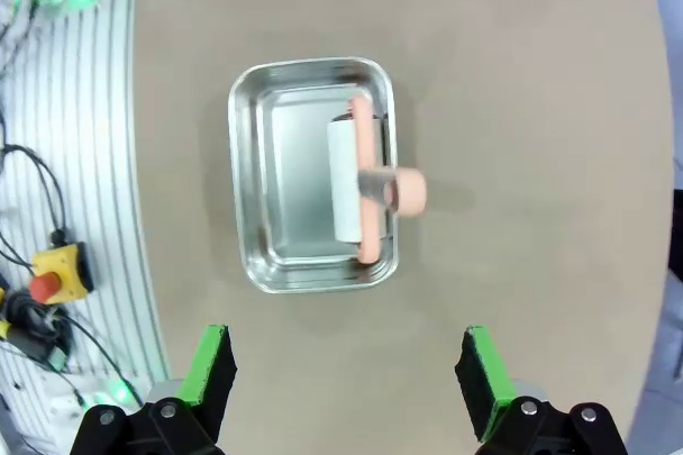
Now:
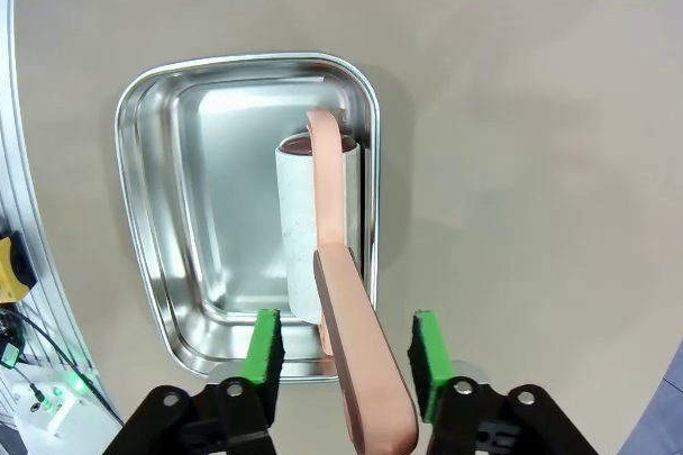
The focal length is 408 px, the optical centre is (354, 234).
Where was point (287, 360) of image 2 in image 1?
[334, 279]
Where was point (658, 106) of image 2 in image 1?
[587, 90]
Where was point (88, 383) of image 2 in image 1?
[131, 390]
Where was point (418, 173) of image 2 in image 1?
[420, 146]
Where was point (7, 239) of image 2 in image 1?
[74, 246]
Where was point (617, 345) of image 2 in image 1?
[602, 292]
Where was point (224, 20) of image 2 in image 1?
[290, 51]
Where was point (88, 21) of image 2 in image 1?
[194, 48]
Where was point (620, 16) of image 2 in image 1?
[546, 32]
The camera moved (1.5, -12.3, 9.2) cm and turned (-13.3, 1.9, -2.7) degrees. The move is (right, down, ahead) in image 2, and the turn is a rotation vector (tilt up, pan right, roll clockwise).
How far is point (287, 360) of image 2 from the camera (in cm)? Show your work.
In image 1: (334, 279)
Lens distortion: small
With the camera's turn undone = (334, 279) rotated by (13.3, -1.9, 2.7) degrees = (320, 183)
Disparity in y = 183 - 360 = -177 px
Pixels from centre = 183 - 234 = -51 px
Depth = (focal length * move down - pixels from centre * move ahead) / disparity = (408 * (-12.3) - (-51) * 9.2) / (-177) = (-5018.4 - (-469.2)) / (-177) = -4549.2 / (-177) = 25.7 cm
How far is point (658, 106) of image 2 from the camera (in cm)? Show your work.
In image 1: (587, 90)
Lens distortion: too large to triangulate
Depth ~ 23.0 cm
